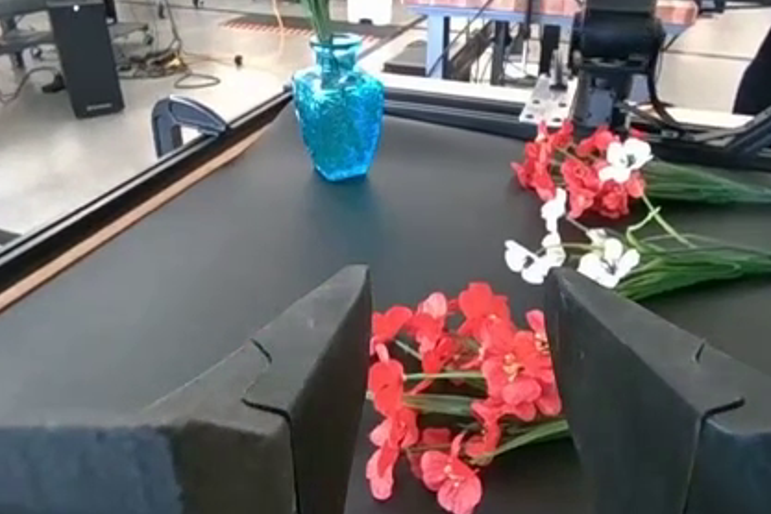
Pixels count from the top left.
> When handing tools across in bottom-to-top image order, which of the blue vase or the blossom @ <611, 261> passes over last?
the blue vase
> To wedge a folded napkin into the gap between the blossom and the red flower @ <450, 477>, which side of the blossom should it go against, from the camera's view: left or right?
left
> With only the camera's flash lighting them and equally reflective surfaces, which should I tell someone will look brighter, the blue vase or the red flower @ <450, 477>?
the red flower
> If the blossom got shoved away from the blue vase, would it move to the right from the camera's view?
yes
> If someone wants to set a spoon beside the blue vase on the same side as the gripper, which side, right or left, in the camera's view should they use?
right
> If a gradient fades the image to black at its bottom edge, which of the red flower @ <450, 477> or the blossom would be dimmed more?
the red flower
